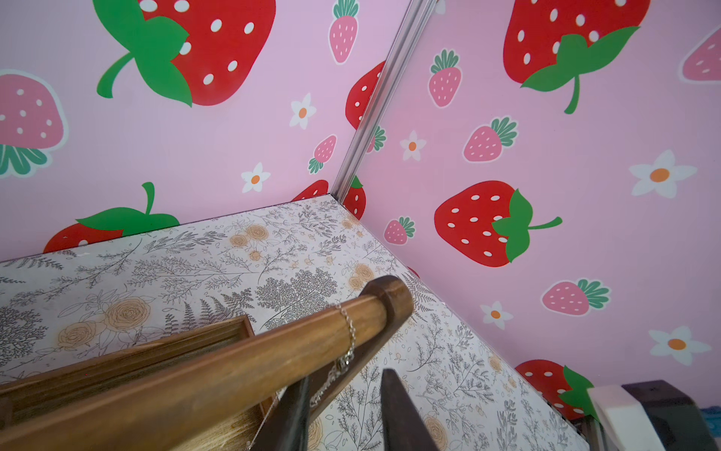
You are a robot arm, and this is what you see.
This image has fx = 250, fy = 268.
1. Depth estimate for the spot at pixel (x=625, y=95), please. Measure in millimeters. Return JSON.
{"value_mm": 368}
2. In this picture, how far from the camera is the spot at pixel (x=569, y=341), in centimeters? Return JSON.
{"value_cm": 48.6}
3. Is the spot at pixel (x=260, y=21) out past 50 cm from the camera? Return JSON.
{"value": false}
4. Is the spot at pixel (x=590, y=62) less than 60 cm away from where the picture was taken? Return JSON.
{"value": true}
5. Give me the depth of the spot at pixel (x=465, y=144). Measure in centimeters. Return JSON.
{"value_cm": 50.5}
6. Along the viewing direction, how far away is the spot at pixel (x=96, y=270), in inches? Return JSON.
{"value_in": 11.6}
